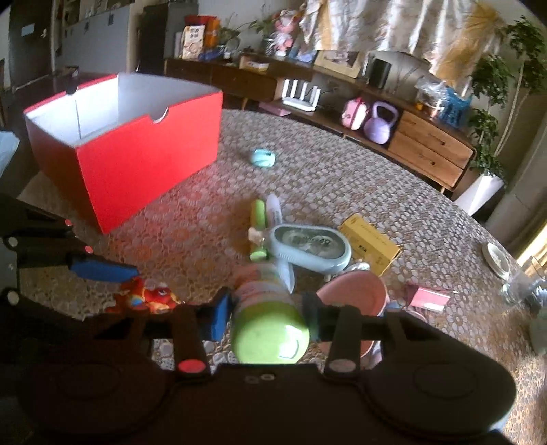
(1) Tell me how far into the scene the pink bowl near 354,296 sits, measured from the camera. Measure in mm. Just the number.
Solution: 197
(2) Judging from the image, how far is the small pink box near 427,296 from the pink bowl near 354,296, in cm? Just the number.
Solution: 11.1
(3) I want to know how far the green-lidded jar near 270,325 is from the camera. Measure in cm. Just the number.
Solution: 10.5
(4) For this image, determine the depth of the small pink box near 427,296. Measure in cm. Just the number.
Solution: 23.3
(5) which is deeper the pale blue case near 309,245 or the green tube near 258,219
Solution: green tube
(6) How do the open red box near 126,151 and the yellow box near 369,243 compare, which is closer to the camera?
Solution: open red box
